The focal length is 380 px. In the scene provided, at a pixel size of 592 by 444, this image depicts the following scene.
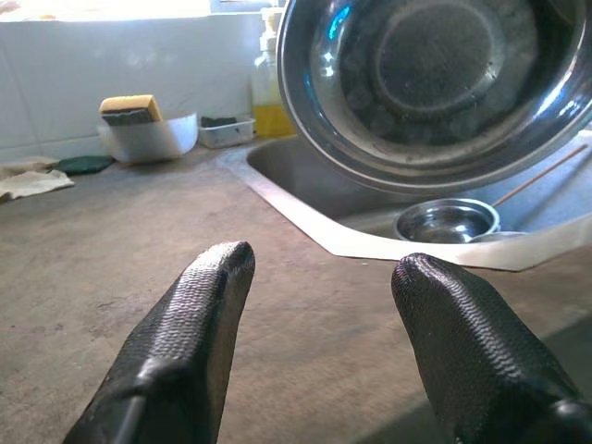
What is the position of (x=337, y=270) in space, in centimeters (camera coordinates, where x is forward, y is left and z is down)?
(21.9, -2.2, 3.0)

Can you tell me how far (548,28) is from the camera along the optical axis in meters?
0.184

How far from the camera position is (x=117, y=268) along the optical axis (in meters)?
0.249

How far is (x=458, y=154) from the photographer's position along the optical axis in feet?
0.651

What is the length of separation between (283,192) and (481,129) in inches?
7.79

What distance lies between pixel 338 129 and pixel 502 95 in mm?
88

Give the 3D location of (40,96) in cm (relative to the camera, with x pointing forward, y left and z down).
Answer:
(53.5, 37.4, -17.8)

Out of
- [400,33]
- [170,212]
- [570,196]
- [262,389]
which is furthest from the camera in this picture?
[570,196]

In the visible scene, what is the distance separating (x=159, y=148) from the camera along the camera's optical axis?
1.662 ft

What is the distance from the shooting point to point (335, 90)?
0.747 ft

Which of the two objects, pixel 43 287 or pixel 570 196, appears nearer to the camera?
pixel 43 287

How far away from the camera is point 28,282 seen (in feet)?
0.793

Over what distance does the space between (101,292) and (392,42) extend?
0.229 m

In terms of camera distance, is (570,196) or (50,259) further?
(570,196)

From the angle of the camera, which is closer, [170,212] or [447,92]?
[447,92]

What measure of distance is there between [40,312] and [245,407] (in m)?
0.146

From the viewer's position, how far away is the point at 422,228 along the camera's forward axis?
65.8 cm

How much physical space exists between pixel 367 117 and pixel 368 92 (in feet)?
0.050

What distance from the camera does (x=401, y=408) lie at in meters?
0.131

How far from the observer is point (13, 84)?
0.520 metres

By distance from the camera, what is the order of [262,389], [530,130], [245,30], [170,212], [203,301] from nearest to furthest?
1. [203,301]
2. [262,389]
3. [530,130]
4. [170,212]
5. [245,30]

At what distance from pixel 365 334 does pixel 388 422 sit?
4.4cm

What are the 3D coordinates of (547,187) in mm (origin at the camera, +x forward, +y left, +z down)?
(567, -376, -50)
